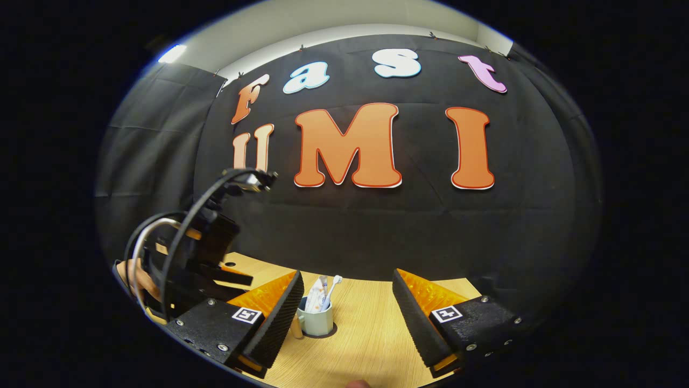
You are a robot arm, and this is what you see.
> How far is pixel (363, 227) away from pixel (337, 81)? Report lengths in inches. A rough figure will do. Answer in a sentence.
A string stretched from pixel (363, 227) to pixel (337, 81) would measure 24 inches.
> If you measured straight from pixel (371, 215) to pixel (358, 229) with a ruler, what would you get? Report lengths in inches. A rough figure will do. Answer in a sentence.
The real-world distance between pixel (371, 215) and pixel (358, 229) is approximately 3 inches.
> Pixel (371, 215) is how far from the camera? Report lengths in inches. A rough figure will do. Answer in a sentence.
The depth of pixel (371, 215) is 21 inches.
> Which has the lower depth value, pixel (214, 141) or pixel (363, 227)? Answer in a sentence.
Between pixel (214, 141) and pixel (363, 227), the lens is nearest to pixel (363, 227).
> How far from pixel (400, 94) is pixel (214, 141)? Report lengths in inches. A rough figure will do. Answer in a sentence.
The Euclidean distance from pixel (214, 141) to pixel (400, 94) measures 39 inches.
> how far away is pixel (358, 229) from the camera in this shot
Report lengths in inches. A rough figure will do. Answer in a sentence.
Looking through the camera, pixel (358, 229) is about 21 inches away.
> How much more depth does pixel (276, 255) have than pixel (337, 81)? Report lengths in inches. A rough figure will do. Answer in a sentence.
The camera's distance to pixel (276, 255) is greater than its distance to pixel (337, 81) by 6 inches.
